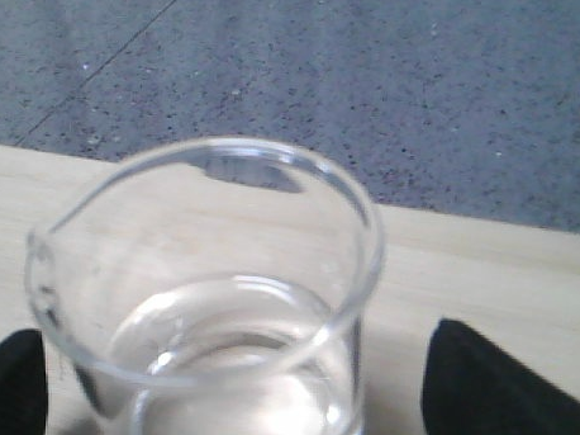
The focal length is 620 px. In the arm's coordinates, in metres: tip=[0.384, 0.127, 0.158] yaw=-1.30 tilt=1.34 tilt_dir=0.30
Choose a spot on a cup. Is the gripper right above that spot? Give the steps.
Cup: at (203, 285)
Going straight down, the gripper lands at: (246, 368)
Error right in the image ≈ -0.007 m
Error up in the image ≈ 0.019 m
Image right, in the arm's axes = (cos(yaw), sin(yaw)) = (cos(-1.30), sin(-1.30)) = (0.267, -0.964)
Image up, in the arm's axes = (-sin(yaw), cos(yaw)) = (0.964, 0.267)
Move = error right · image right + error up · image up = -0.007 · (0.267, -0.964) + 0.019 · (0.964, 0.267) = (0.016, 0.012) m
New position = tip + move = (0.384, 0.127) + (0.016, 0.012) = (0.400, 0.139) m
Length of the move = √(0.016² + 0.012²) = 0.02000 m
Lined up (within 0.02 m)? 0.02000 ≥ 0.02, so no
